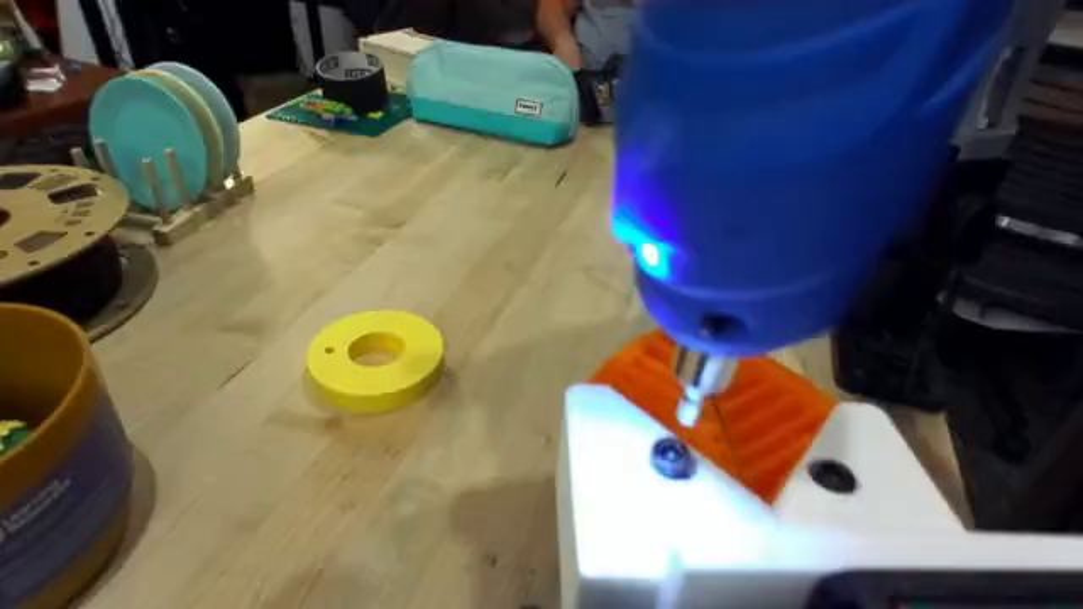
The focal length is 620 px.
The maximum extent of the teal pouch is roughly 222 mm.
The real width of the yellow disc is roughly 86 mm.
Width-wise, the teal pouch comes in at 104 mm.
